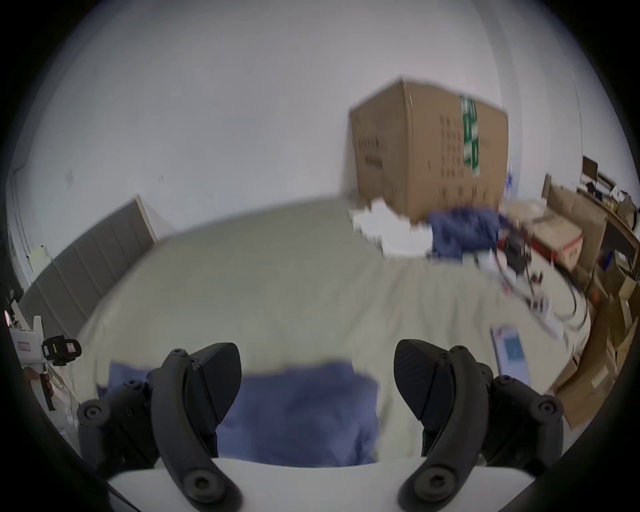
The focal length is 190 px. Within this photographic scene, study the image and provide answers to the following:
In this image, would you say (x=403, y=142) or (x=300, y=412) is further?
(x=403, y=142)

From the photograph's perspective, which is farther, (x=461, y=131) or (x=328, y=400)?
(x=461, y=131)

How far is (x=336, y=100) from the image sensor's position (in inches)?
32.09

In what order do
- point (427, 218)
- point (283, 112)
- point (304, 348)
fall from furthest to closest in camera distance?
point (283, 112) → point (427, 218) → point (304, 348)

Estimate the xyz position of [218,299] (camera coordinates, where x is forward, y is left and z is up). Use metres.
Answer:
(0.468, 0.282, -0.119)

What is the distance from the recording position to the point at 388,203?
2.273 ft

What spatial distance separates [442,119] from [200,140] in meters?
1.19

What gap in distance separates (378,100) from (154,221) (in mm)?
1568

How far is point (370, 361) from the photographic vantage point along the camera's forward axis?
11.32 inches

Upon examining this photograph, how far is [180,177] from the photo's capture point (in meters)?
0.93

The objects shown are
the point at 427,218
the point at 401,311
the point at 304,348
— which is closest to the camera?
the point at 304,348

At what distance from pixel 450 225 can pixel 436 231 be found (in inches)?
2.34

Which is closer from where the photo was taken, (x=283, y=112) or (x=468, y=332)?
(x=468, y=332)

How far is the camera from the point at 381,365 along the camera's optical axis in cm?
27.7

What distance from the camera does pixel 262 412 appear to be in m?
0.23

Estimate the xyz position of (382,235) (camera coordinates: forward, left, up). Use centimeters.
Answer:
(56.6, -19.3, 6.4)

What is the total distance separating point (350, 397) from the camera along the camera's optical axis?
238mm

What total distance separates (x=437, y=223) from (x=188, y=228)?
1.40 meters

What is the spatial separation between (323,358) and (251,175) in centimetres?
104.3

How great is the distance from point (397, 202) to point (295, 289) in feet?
1.50

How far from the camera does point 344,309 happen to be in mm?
395

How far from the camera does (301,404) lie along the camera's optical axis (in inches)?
9.34

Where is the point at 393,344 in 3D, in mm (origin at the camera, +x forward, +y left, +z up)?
(307, -134, -160)
